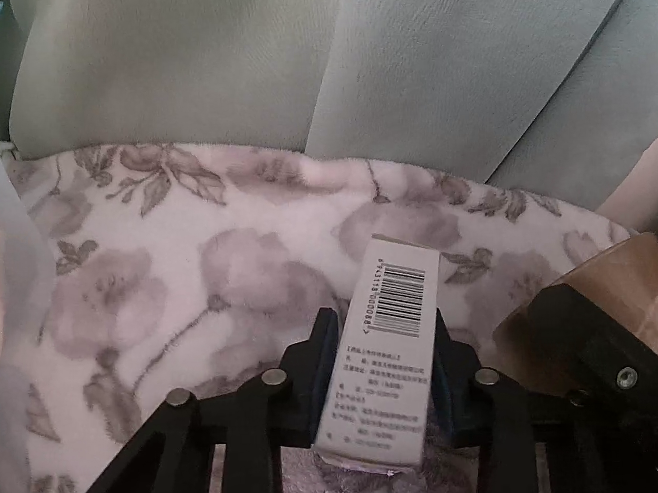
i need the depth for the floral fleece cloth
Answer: approximately 13.3 cm
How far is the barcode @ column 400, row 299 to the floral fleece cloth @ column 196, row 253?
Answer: approximately 10.0 cm
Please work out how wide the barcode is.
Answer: approximately 1.4 cm
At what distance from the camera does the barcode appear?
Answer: approximately 9.3 cm
